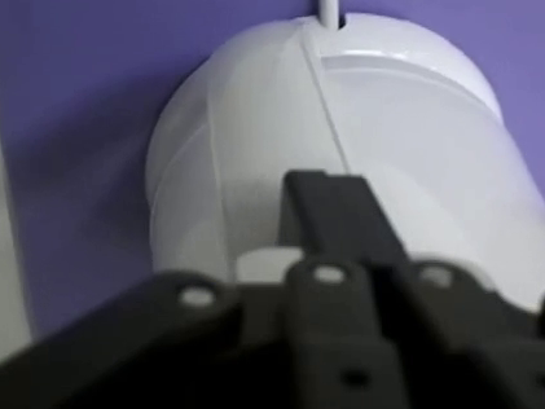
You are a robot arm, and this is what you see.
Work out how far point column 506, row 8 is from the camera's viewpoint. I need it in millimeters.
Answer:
340
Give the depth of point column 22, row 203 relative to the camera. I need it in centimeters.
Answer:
37
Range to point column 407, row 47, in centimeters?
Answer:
33
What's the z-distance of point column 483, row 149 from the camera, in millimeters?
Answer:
288
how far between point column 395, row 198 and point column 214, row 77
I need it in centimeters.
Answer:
10
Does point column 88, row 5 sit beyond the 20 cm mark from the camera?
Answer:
Yes.
